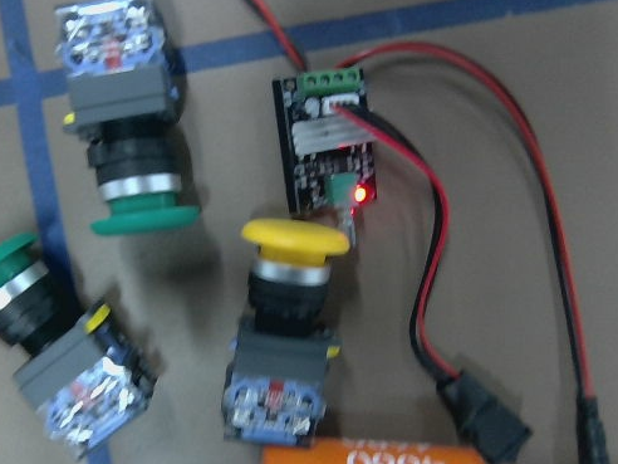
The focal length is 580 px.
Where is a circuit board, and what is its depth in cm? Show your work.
Position in the image: (323, 145)
Edges: (281, 147), (369, 136)
Apparent span = √((369 − 281)² + (147 − 136)²) = 89 px
Actual span ≈ 3.3 cm
Depth = focal length × actual span / apparent span = 580 × 3.3 / 89 = 21.5 cm
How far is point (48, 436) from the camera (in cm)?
24.0
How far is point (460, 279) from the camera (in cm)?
23.2
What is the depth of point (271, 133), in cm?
22.4
